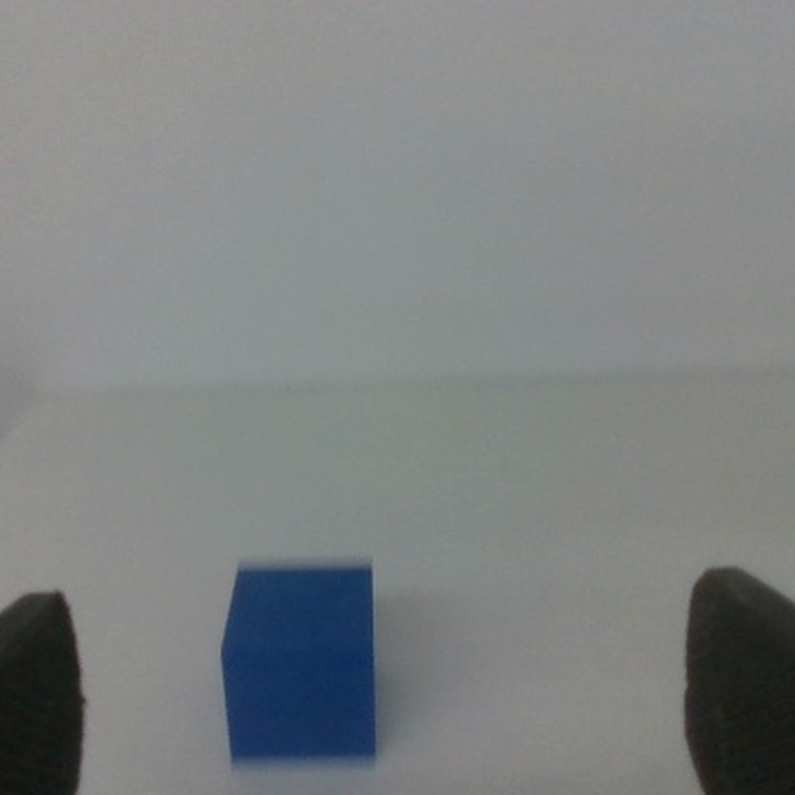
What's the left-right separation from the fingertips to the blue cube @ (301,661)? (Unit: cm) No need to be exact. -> left 2 centimeters
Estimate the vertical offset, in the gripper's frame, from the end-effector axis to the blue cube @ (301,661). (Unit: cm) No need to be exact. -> down 12 centimeters
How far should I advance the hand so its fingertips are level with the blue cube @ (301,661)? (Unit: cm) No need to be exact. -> 17 centimeters
